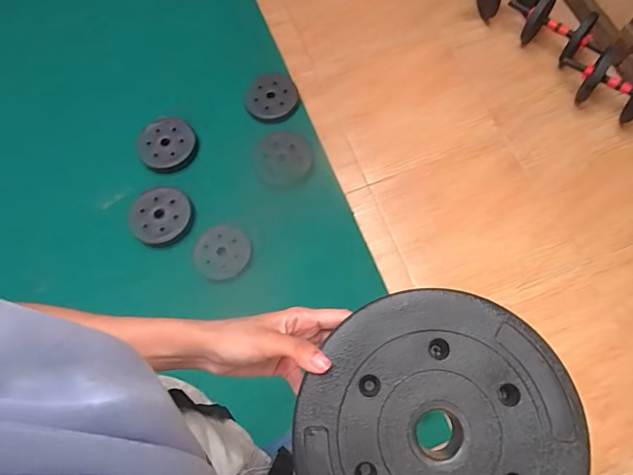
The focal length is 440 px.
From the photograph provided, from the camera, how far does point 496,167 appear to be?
1.389 metres

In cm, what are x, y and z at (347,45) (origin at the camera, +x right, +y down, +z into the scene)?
(11.6, -69.6, 159.4)

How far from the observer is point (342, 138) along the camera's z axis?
58.31 inches

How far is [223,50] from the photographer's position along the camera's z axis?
1677 mm

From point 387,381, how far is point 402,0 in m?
1.693

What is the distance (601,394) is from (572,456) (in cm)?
111.9

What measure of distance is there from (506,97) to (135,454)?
1.584 metres

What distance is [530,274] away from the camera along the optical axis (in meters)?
1.282

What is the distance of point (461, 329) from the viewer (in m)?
0.298

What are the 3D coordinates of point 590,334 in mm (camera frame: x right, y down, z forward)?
(780, 277, 1199)

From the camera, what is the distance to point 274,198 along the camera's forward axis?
1.465 m

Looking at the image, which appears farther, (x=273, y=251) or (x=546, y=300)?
(x=273, y=251)

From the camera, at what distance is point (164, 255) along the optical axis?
1.371m

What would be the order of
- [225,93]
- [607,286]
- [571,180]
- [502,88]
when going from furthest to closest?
[225,93], [502,88], [571,180], [607,286]

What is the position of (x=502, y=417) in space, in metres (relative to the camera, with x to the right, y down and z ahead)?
(0.123, 0.119, 0.282)

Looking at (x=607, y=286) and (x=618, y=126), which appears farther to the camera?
(x=618, y=126)

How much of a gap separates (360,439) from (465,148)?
130.0cm

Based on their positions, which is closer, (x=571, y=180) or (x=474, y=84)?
(x=571, y=180)

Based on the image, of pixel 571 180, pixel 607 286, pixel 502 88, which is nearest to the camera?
pixel 607 286

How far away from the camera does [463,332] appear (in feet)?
0.978

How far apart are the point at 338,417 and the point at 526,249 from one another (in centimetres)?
119.6

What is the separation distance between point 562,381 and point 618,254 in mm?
1235

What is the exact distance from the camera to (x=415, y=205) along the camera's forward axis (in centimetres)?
137.8
